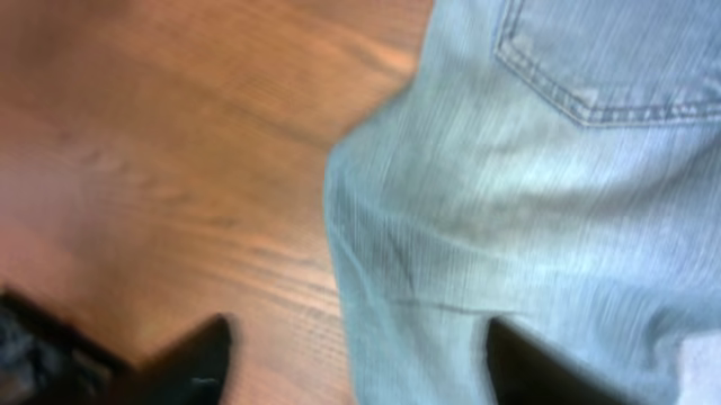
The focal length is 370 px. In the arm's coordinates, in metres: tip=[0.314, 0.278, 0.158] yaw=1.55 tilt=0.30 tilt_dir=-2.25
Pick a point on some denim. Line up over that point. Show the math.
Denim: at (524, 181)
Spot straight below the gripper: (416, 195)
Gap right in the image: about 0.067 m
Gap up in the image: about 0.013 m
Image right, in the arm's axes = (cos(yaw), sin(yaw)) = (cos(1.55), sin(1.55)) = (0.021, 1.000)
Image up, in the arm's axes = (-sin(yaw), cos(yaw)) = (-1.000, 0.021)
Move = gap right * image right + gap up * image up = 0.067 * (0.021, 1.000) + 0.013 * (-1.000, 0.021) = (-0.012, 0.067) m
Target = tip + move = (0.314, 0.278) + (-0.012, 0.067) = (0.302, 0.345) m
Length of the move = sqrt((-0.012)^2 + 0.067^2) = 0.068 m
Lined up before moving (within 0.02 m)? 0.068 >= 0.02, so no
